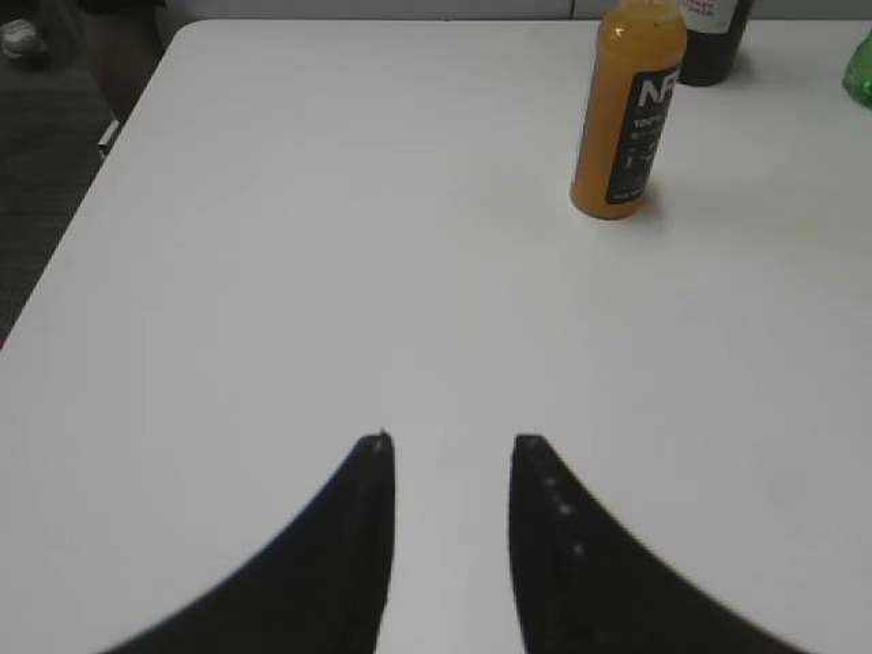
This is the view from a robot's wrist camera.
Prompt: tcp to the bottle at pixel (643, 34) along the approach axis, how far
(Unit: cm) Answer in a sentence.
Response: The fingertips would come level with the bottle at pixel (643, 34) after a forward move of 25.9 centimetres.

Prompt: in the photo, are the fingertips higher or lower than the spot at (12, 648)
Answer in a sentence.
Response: In the photo, the fingertips appear higher than the spot at (12, 648).

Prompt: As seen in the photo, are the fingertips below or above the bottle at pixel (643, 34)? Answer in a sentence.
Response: The fingertips appear below the bottle at pixel (643, 34) in the photo.

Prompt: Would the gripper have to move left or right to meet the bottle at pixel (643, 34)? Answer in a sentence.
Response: For alignment with the bottle at pixel (643, 34), the direction of travel is right.

